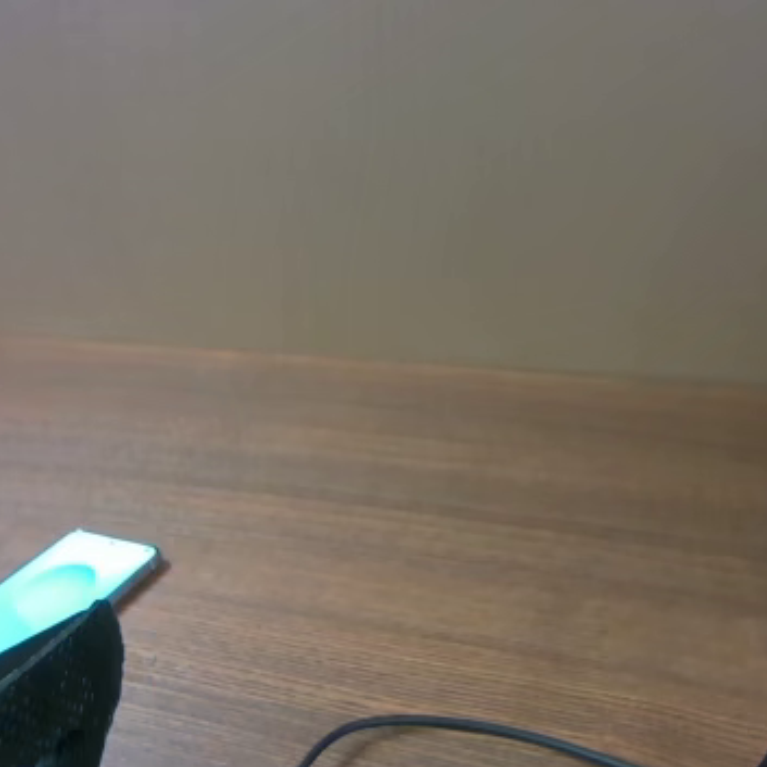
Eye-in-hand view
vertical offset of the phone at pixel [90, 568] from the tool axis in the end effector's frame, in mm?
175 mm down
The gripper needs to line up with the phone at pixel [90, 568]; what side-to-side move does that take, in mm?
204 mm left
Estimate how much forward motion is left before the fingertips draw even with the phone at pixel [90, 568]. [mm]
233 mm
